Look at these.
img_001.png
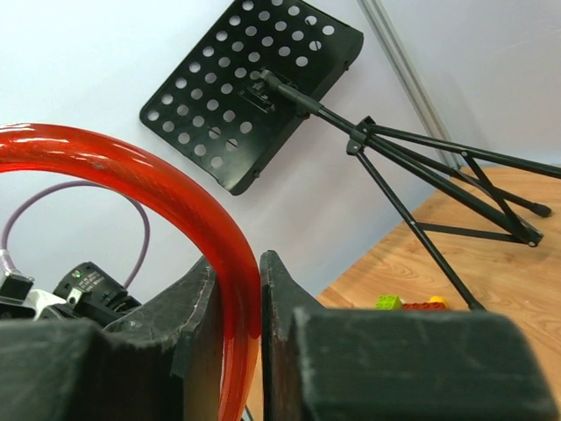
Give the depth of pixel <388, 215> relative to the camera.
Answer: The range from the camera to pixel <388, 215> is 92.1 centimetres.
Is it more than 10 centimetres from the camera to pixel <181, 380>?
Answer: No
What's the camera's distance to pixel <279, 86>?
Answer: The camera is separated from pixel <279, 86> by 66.2 centimetres.
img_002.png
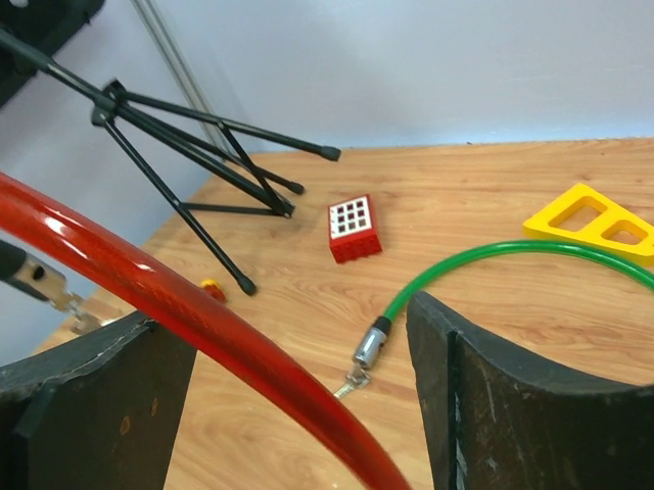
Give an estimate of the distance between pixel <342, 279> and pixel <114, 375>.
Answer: The distance separating pixel <342, 279> and pixel <114, 375> is roughly 48.1 centimetres.
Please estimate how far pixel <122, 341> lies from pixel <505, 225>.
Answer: Pixel <122, 341> and pixel <505, 225> sit about 51.8 centimetres from each other.
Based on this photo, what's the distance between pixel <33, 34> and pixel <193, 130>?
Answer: The distance of pixel <33, 34> from pixel <193, 130> is about 39.0 centimetres.
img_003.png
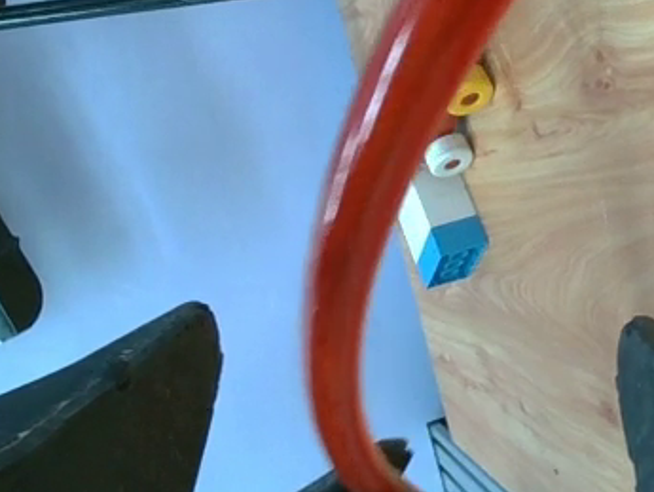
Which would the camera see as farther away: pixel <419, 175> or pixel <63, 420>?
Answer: Out of pixel <419, 175> and pixel <63, 420>, the one further from the camera is pixel <419, 175>.
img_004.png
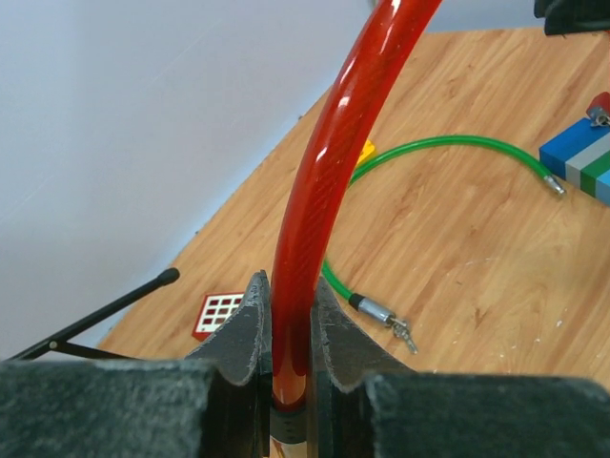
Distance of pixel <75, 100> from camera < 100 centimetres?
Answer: Yes
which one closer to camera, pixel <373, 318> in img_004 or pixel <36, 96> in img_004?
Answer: For pixel <373, 318> in img_004 versus pixel <36, 96> in img_004, closer to the camera is pixel <373, 318> in img_004.
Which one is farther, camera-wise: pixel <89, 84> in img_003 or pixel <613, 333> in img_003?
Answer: Comparing pixel <89, 84> in img_003 with pixel <613, 333> in img_003, the object at greater depth is pixel <89, 84> in img_003.
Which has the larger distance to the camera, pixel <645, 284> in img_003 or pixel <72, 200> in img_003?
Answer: In terms of distance to the camera, between pixel <645, 284> in img_003 and pixel <72, 200> in img_003 the larger belongs to pixel <72, 200> in img_003.
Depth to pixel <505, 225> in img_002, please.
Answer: Judging by eye, pixel <505, 225> in img_002 is 53.8 centimetres from the camera.
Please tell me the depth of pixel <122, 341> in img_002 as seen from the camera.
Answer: The depth of pixel <122, 341> in img_002 is 9.4 centimetres.
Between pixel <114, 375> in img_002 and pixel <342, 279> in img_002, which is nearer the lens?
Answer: Looking at pixel <342, 279> in img_002 and pixel <114, 375> in img_002, what sits nearer the lens is pixel <114, 375> in img_002.
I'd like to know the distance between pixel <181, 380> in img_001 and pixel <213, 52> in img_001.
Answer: Pixel <181, 380> in img_001 and pixel <213, 52> in img_001 are 77.5 centimetres apart.
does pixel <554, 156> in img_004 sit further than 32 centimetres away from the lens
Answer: Yes
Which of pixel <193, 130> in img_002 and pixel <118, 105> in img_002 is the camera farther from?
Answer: Between pixel <193, 130> in img_002 and pixel <118, 105> in img_002, the one lying at greater depth is pixel <193, 130> in img_002.
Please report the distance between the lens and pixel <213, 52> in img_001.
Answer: The depth of pixel <213, 52> in img_001 is 74.4 centimetres.
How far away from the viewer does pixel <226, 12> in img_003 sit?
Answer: The distance between the lens and pixel <226, 12> in img_003 is 74.2 centimetres.
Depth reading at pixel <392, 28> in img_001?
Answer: The distance from the camera to pixel <392, 28> in img_001 is 85.2 centimetres.
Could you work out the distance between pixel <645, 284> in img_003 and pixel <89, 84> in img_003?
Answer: Taking depth into account, pixel <645, 284> in img_003 and pixel <89, 84> in img_003 are 55.6 centimetres apart.
